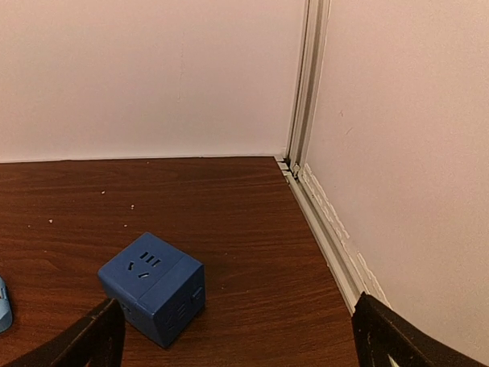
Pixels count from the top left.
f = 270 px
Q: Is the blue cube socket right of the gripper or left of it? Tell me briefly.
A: I'm going with left.
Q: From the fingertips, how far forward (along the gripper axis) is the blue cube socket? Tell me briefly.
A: That'd be 6.0 cm.
